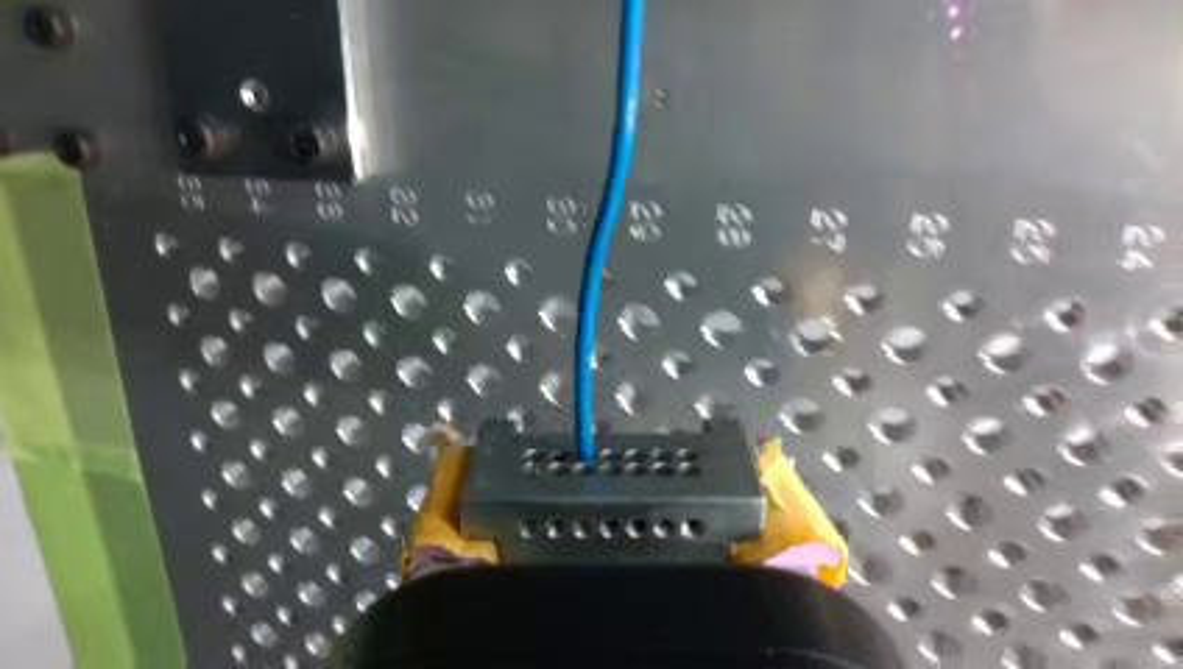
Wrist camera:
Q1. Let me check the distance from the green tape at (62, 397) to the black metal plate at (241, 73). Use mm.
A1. 126 mm

